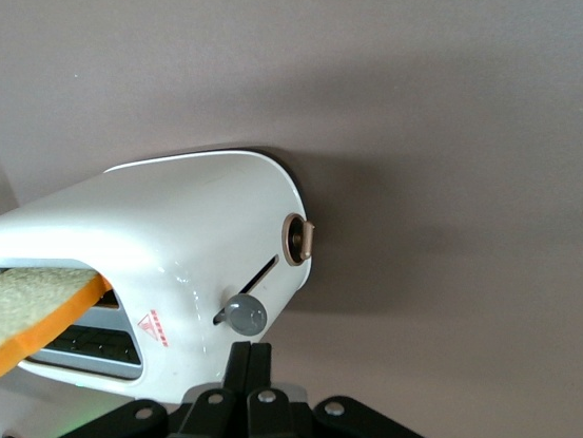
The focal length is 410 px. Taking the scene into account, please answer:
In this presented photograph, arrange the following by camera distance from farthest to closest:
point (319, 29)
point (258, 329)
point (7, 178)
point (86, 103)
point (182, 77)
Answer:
point (7, 178) > point (86, 103) > point (182, 77) > point (319, 29) > point (258, 329)

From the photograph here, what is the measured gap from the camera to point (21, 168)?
47.5cm

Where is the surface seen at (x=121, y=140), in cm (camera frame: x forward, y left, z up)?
(39.6, 16.8, 7.7)

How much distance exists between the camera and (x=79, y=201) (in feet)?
0.886

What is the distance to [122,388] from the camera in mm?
262

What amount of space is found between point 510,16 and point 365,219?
0.534 ft

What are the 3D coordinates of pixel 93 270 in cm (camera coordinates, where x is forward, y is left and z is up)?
(25.6, 12.7, -3.3)

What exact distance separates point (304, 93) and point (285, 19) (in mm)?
53

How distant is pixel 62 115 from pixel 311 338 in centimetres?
34.3

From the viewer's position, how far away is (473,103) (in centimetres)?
26.5

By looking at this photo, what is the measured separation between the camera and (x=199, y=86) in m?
0.339

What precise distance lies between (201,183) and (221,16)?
5.45 inches

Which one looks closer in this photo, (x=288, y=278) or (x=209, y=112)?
(x=288, y=278)

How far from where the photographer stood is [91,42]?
0.367 m

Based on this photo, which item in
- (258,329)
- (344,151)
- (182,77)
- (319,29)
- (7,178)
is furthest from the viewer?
(7,178)

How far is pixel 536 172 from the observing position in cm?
26.6

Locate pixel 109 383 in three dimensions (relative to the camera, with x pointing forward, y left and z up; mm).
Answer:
(265, 121, -109)

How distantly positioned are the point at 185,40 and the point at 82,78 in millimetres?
130

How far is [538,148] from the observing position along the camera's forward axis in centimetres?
26.0

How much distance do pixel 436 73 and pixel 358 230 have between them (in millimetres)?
129

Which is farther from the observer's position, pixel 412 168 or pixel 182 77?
pixel 182 77

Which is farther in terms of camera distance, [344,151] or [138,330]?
[344,151]

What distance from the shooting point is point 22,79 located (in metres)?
0.420
